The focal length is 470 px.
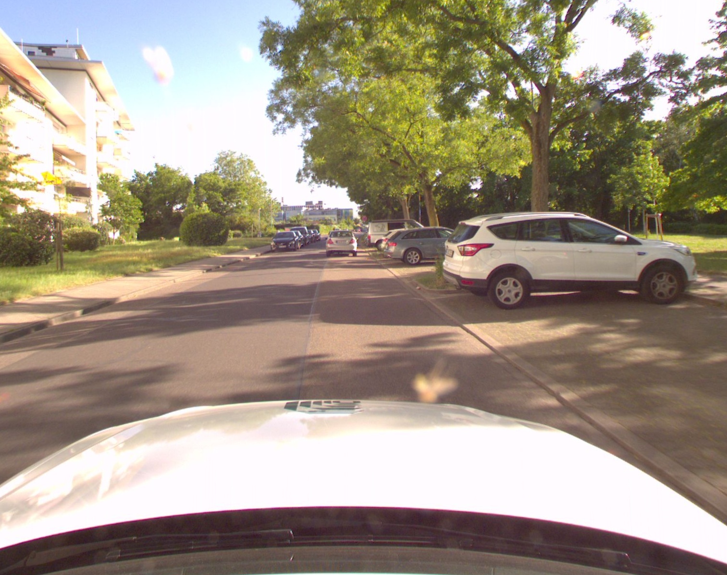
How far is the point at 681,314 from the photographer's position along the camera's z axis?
792 centimetres

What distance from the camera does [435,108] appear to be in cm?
1040

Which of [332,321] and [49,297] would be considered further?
[49,297]

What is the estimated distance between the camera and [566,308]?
341 inches

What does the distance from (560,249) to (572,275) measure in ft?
1.64

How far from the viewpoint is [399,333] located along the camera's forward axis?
6919 mm

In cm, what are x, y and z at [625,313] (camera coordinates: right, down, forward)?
(412, 35, 805)

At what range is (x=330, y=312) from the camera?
834 cm

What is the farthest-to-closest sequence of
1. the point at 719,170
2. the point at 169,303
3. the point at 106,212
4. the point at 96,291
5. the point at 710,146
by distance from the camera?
the point at 106,212 → the point at 710,146 → the point at 719,170 → the point at 96,291 → the point at 169,303

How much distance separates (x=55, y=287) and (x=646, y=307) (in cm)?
1301

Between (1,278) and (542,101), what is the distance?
47.4 ft

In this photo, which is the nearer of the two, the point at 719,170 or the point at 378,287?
the point at 378,287

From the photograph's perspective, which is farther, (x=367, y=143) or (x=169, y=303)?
(x=367, y=143)

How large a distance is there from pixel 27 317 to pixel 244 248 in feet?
88.7

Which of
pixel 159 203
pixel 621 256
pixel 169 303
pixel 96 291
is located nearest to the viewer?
pixel 621 256

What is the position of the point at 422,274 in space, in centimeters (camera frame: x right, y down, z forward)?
(173, -44, 1484)

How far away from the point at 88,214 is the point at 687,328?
4921cm

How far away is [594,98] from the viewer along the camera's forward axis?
475 inches

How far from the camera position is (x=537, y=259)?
871 centimetres

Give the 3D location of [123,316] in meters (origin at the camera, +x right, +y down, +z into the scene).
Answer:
(-4.42, 0.52, 8.26)

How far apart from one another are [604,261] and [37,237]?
20.3m

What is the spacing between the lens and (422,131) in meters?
23.4

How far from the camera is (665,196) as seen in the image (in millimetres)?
21516
